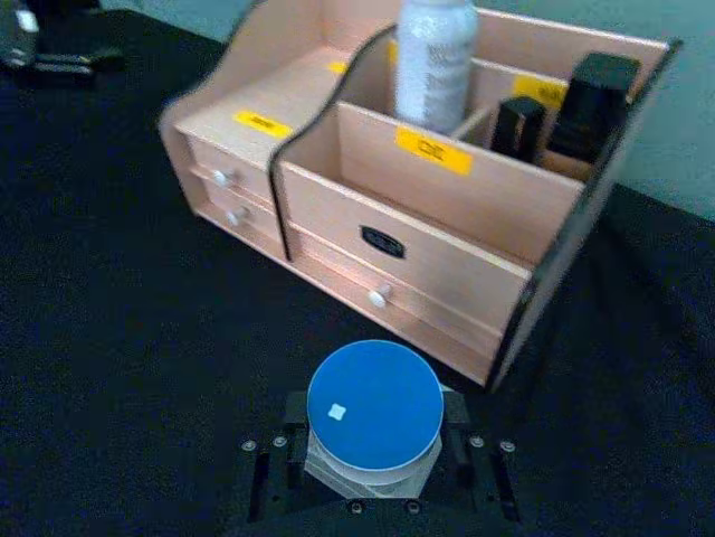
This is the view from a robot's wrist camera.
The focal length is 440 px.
Input: Camera distance of the surface at (x=496, y=471)? Round it. Reply in plain English.
Output: The camera is separated from the surface at (x=496, y=471) by 0.13 metres.
Input: How far from the camera would you say the jar at (x=373, y=406) is? Round it. Reply in plain English.
Output: In camera coordinates, the jar at (x=373, y=406) has a depth of 0.15 metres.
Input: Looking at this photo, what's the depth of the surface at (x=621, y=490)? Round it. Reply in plain English.
Output: In this image, the depth of the surface at (x=621, y=490) is roughly 0.22 metres.
Input: Estimate the camera's range to the surface at (x=302, y=519). Round it. Reply in plain English.
Output: From the lens, the surface at (x=302, y=519) is about 0.10 metres away.
Input: camera distance: the surface at (x=289, y=443) less than the surface at (x=350, y=67)?
Output: Yes.
